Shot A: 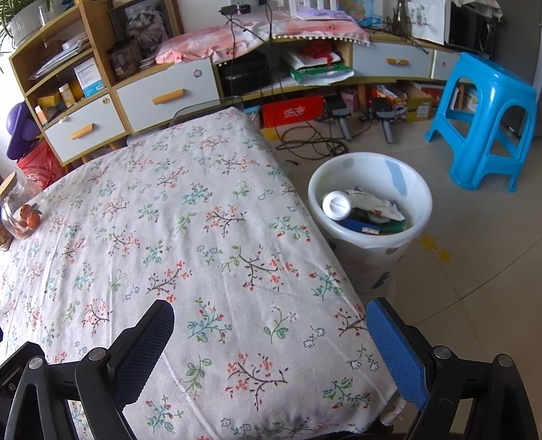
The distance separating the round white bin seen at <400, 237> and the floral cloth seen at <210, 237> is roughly 10 inches.
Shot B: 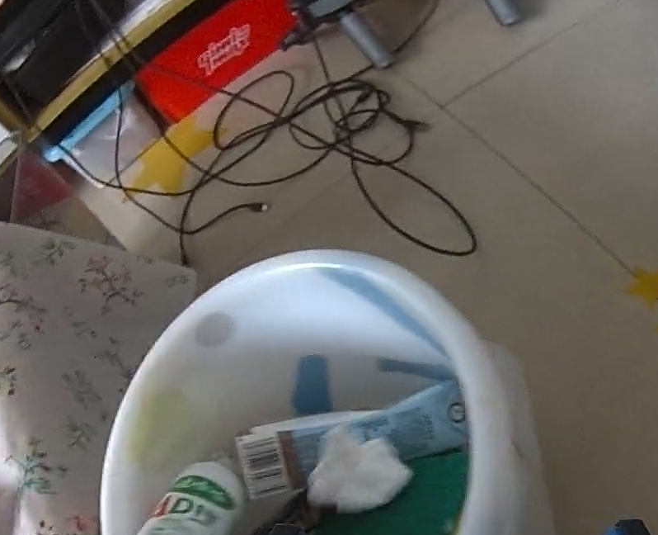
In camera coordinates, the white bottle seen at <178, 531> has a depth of 9 inches.
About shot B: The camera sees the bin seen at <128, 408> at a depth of 11 inches.
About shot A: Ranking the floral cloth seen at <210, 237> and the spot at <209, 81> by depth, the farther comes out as the spot at <209, 81>.
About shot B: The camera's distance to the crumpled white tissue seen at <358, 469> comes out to 10 inches.
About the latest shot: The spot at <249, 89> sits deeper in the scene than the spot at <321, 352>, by 22 inches.
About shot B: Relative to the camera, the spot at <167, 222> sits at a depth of 31 inches.
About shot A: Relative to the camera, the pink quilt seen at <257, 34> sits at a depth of 27 inches.
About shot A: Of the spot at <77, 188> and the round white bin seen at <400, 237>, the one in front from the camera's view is the round white bin seen at <400, 237>.
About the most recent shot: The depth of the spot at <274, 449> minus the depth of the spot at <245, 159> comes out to -20 inches.
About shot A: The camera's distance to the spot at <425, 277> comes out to 21 inches.
